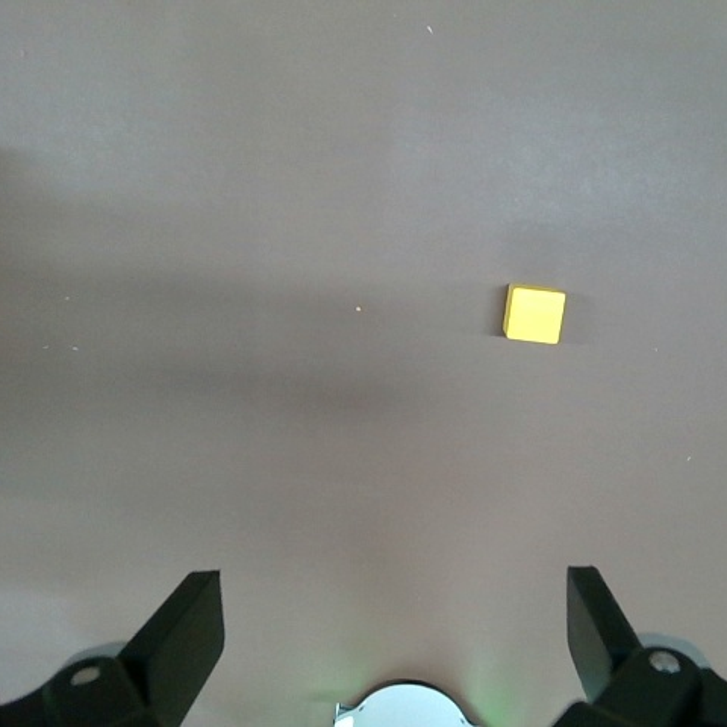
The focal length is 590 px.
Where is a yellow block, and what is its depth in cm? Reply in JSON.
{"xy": [536, 314], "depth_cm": 55.5}
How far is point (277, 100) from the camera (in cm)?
56.4
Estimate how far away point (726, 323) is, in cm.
59.4
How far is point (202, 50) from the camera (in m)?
0.556
